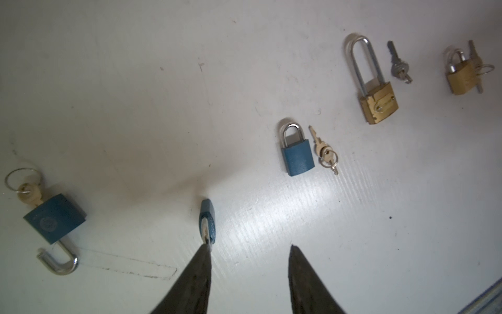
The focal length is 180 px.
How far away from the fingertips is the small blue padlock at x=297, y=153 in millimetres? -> 87
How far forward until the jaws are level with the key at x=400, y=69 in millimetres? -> 124
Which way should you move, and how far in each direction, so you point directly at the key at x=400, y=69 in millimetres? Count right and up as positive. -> (148, 83)
